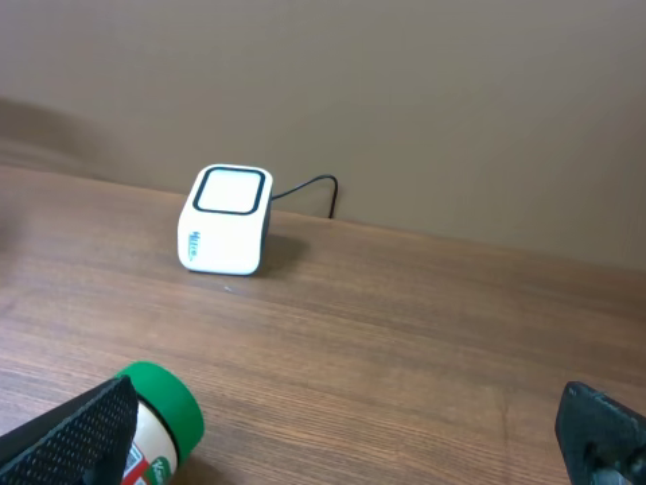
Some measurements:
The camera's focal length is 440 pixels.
1. distance camera point (x=642, y=38)
A) 15.0 cm B) 26.2 cm C) 45.8 cm
C
2. Estimate how far from the lens point (x=141, y=454) is.
A) 10.6 cm B) 22.4 cm
B
3. Distance between point (x=269, y=415) and point (x=141, y=454) please
A) 18.1 cm B) 11.0 cm C) 30.0 cm
B
4. Distance of point (x=248, y=107) from the lens?
A) 32.9 cm B) 60.4 cm C) 17.9 cm
B
5. I want the one farther from the camera, point (x=583, y=410) or point (x=567, y=39).
A) point (x=567, y=39) B) point (x=583, y=410)
A
6. Tell me the distance from the viewpoint to point (x=310, y=387).
A) 70.1 cm B) 34.5 cm C) 142.3 cm D) 17.0 cm
B
7. How far is point (x=269, y=415) from me, looking through this camera?
A) 67.3 cm B) 15.1 cm C) 31.9 cm D) 142.3 cm
C
8. what's the real distance point (x=583, y=410) to point (x=248, y=107)
A) 58.6 cm B) 37.3 cm
A
